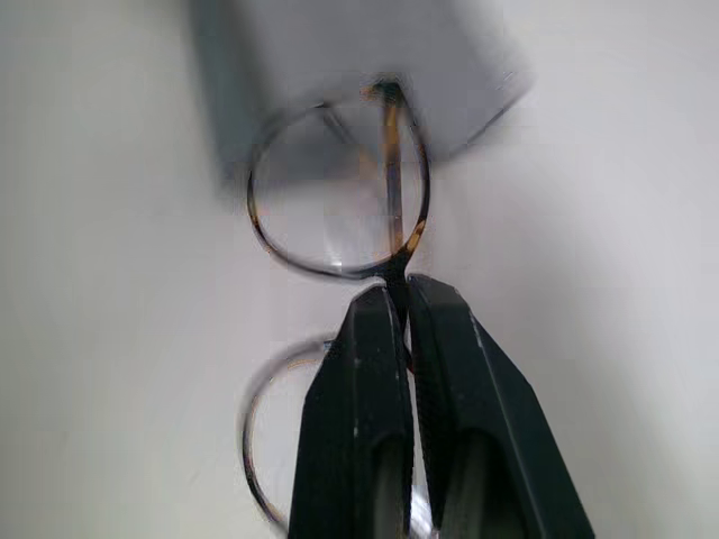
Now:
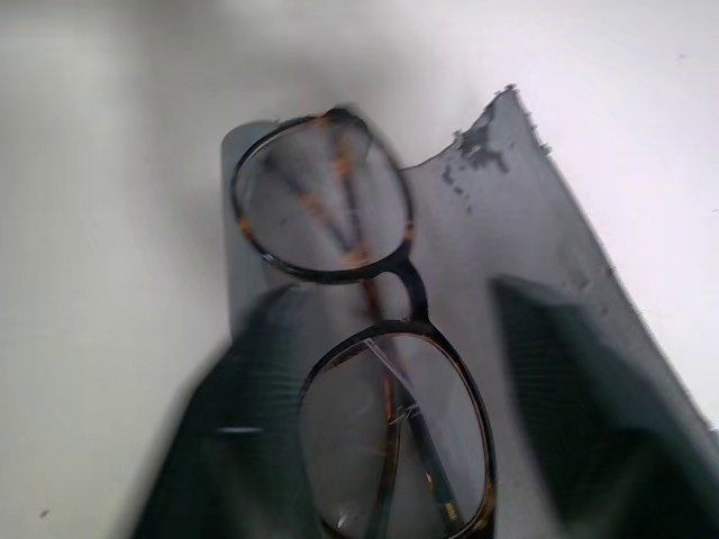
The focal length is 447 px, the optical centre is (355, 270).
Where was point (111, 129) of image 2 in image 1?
out of view
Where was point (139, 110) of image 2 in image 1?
out of view
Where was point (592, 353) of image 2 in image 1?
on the gripper
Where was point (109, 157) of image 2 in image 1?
out of view
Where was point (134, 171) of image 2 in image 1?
out of view
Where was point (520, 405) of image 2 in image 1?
on the gripper
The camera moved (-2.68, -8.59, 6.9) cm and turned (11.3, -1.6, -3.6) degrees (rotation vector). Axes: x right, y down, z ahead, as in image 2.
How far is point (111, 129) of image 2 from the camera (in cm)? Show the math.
Same point in image 1: out of view, so can't triangulate
Depth by eye ≈ 17.6 cm
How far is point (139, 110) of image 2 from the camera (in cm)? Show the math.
Same point in image 1: out of view, so can't triangulate
Depth by eye ≈ 18.3 cm
